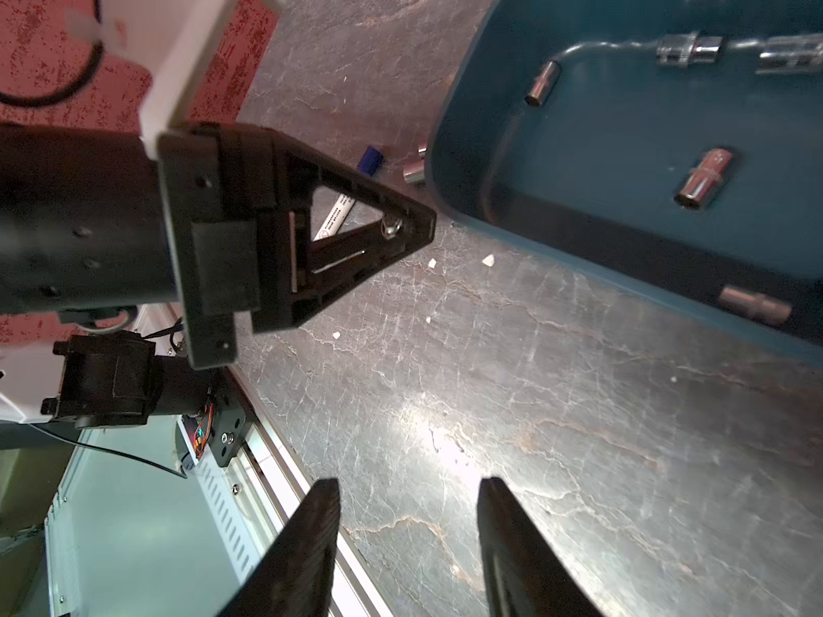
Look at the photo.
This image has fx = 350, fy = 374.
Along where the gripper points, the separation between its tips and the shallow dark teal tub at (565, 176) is 7.3 inches.
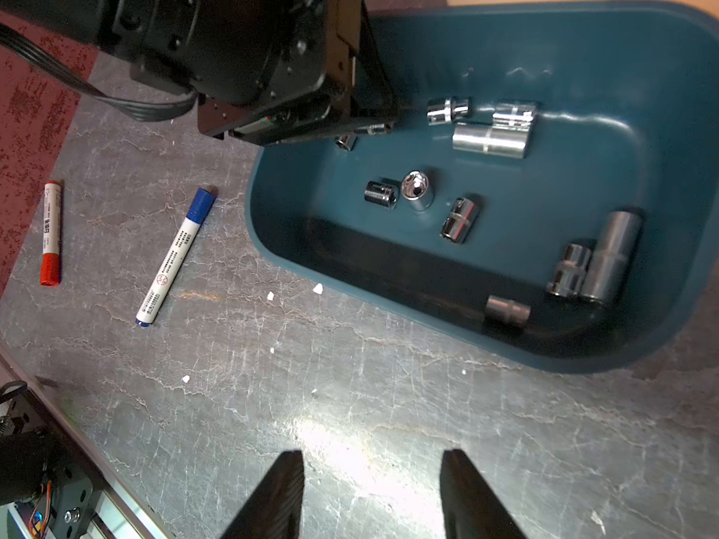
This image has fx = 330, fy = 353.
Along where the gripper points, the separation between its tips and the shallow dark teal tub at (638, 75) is 5.4 inches.
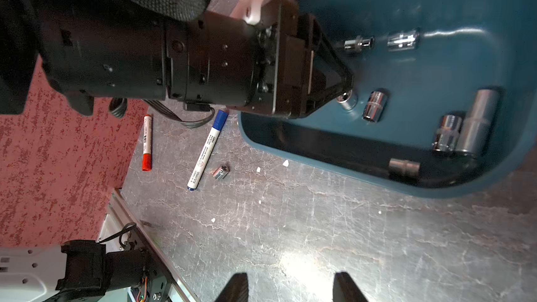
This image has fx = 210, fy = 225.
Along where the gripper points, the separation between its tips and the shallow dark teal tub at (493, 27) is 5.6 inches.
